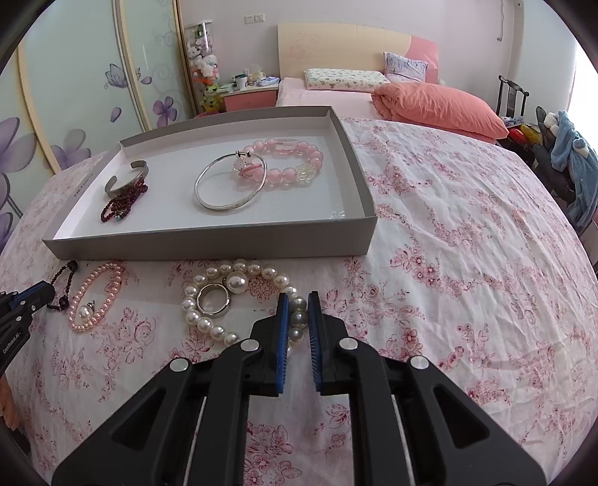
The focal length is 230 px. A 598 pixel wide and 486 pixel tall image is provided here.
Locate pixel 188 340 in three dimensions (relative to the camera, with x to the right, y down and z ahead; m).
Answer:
(-0.064, 0.056, 0.114)

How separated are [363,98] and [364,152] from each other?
1362 millimetres

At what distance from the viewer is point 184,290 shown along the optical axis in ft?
0.433

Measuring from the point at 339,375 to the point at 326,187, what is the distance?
154mm

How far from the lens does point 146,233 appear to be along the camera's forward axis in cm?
12.2

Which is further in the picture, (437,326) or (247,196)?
(247,196)

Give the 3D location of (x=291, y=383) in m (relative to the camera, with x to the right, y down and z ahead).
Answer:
(-0.004, 0.070, 0.100)

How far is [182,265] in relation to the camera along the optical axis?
14.8 centimetres

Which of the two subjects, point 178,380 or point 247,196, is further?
point 247,196

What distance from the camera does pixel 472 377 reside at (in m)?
0.088

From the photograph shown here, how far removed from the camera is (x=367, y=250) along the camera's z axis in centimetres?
15.0

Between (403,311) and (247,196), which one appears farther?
(247,196)

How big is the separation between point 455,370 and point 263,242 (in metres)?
0.137

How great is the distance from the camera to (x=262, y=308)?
0.127 meters

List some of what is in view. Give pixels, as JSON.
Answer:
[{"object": "pink bead bracelet", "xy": [292, 160]}, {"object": "white pearl bracelet", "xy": [224, 272]}, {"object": "thin silver bangle", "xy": [230, 184]}, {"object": "silver ring", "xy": [212, 299]}]

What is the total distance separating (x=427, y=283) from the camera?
131 mm

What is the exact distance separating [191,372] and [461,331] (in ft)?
0.471

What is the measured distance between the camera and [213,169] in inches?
8.67
